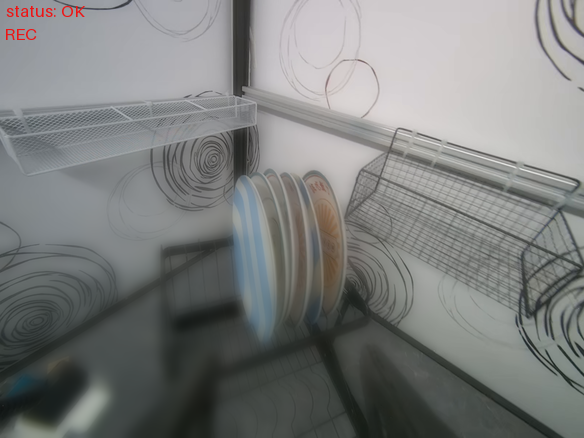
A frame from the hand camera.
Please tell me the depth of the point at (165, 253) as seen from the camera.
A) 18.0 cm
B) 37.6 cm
B) 37.6 cm

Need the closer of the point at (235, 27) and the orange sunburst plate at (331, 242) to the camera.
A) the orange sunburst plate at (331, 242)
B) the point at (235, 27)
A) the orange sunburst plate at (331, 242)

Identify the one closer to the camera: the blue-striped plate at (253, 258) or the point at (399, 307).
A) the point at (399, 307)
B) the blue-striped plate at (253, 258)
B) the blue-striped plate at (253, 258)

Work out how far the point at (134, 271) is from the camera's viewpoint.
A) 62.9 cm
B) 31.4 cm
A) 62.9 cm

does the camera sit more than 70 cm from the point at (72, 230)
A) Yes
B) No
B) No

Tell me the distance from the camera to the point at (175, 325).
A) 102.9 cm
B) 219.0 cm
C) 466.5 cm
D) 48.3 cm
D) 48.3 cm

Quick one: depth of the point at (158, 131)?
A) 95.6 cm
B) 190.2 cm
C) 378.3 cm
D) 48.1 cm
D) 48.1 cm

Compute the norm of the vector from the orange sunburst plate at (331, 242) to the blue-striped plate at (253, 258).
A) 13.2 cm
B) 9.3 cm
B) 9.3 cm

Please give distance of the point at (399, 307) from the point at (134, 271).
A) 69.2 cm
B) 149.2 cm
A) 69.2 cm

